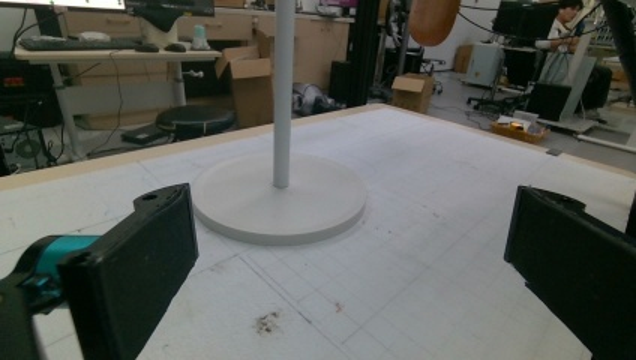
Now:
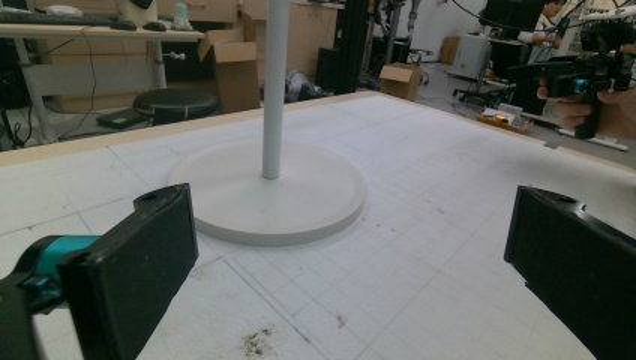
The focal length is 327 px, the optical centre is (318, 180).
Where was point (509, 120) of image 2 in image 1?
[524, 127]
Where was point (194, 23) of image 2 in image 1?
[212, 42]
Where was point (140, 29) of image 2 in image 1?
[162, 50]
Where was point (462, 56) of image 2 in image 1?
[476, 64]
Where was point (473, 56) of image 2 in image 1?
[486, 64]
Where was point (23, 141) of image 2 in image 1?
[55, 158]
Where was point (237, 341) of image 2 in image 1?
[251, 321]
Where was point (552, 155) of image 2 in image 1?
[553, 162]
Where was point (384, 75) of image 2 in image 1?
[396, 86]
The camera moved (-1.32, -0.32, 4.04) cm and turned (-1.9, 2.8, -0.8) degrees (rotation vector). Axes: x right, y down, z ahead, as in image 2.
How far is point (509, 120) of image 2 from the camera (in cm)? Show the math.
Same point in image 1: (524, 127)
Lens distortion: small
With the camera's turn undone = (524, 127) rotated by (1.9, -2.8, 0.8) degrees = (504, 120)
Shift in x = 504 - 509 = -5 px, too small to triangulate
Depth ≈ 284.7 cm
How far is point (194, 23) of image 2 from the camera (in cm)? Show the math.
Same point in image 1: (212, 42)
Lens distortion: small
With the camera's turn undone = (212, 42) rotated by (1.9, -2.8, 0.8) degrees = (194, 25)
Shift in y = 25 - 23 = 2 px, too small to triangulate
Depth ≈ 233.8 cm
